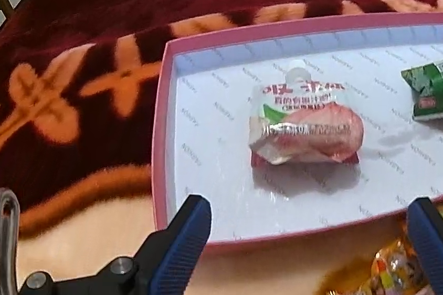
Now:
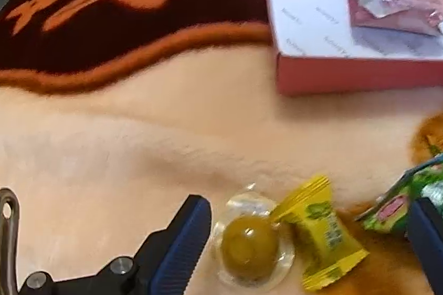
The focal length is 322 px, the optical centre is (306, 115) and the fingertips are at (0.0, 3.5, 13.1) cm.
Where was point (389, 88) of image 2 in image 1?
[289, 244]
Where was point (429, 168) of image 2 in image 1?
out of view
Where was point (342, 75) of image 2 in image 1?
[234, 242]
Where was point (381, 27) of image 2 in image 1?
[285, 163]
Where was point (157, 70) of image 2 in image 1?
[73, 223]
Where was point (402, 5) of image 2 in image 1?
[301, 145]
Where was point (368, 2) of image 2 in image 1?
[260, 148]
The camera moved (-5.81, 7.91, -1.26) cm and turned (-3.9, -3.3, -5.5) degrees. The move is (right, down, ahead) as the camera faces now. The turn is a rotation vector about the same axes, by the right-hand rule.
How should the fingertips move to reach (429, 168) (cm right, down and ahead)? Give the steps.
Same point in image 1: out of view, so can't triangulate
Estimated depth: about 13.9 cm
Right of the camera: about 5.6 cm
Down from the camera: about 2.4 cm
From the fingertips = (right, down, depth) - fingertips = (5.6, 2.4, 13.9) - (0.0, 3.5, 13.1) = (5.6, -1.1, 0.8) cm
If I closed now, would that point be between the fingertips? no
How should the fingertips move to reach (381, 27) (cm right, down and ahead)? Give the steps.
Same point in image 1: (285, 163)
Lens distortion: small
Corrected for the turn = (285, 163) rotated by (3.9, 3.3, 5.5) degrees = (300, 139)
Disparity in y = 139 - 27 = 112 px
Pixels from centre = 139 - 115 = 24 px
Depth = (focal length * move down - pixels from centre * move ahead) / disparity = (322 * 7.91 - 24 * (-1.26)) / 112 = (2547.02 - (-30.24)) / 112 = 2577.26 / 112 = 23.0 cm
Right of the camera: about 5.6 cm
Down from the camera: about -6.6 cm
From the fingertips = (right, down, depth) - fingertips = (5.6, -6.6, 23.0) - (0.0, 3.5, 13.1) = (5.6, -10.1, 9.9) cm
If I closed now, would that point be between the fingertips? no
